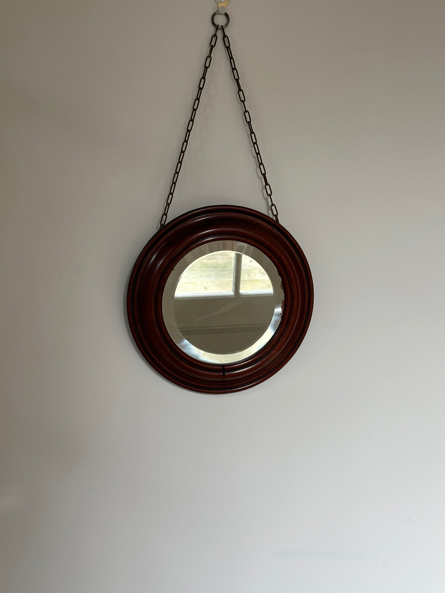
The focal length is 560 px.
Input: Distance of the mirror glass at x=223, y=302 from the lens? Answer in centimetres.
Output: 88.0 centimetres
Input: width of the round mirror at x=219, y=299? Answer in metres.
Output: 0.302 metres
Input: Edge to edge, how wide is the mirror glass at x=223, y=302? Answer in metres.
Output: 0.199 metres
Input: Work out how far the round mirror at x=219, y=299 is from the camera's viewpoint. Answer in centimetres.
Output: 87.9 centimetres
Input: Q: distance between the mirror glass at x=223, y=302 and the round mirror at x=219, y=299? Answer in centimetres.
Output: 0.8 centimetres
